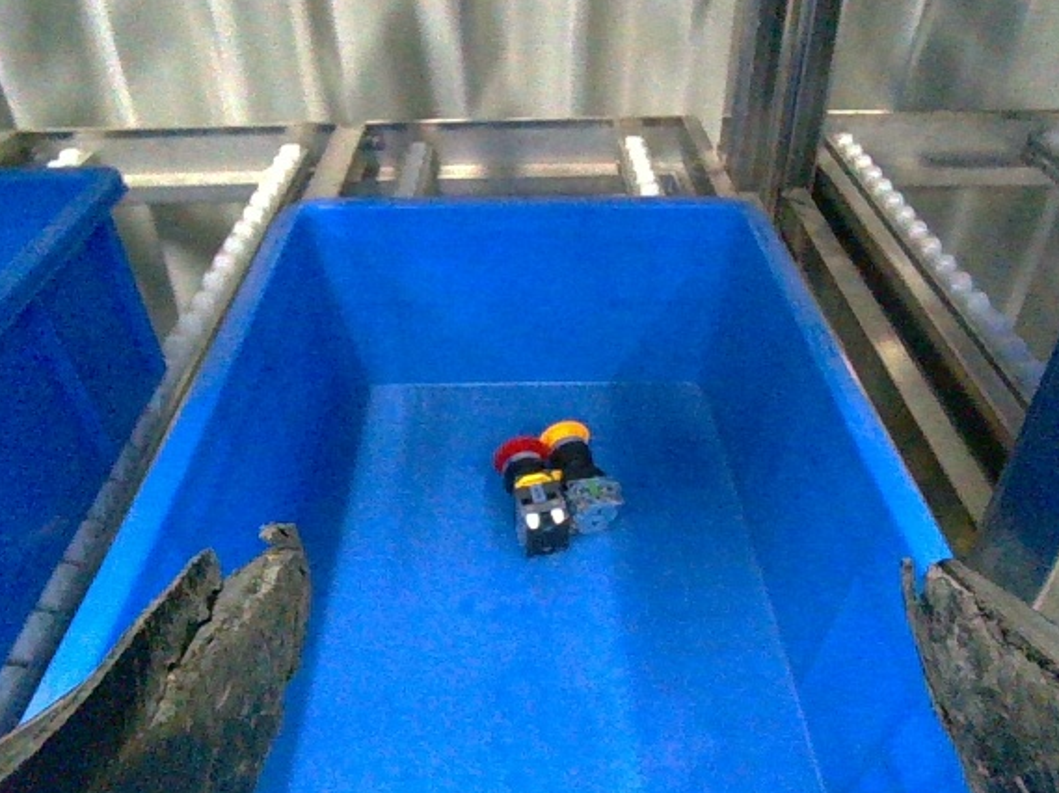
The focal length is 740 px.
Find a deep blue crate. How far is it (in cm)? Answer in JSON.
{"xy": [698, 676], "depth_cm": 42.7}
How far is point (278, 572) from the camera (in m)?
0.093
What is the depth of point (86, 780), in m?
0.063
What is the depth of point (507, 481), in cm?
52.1
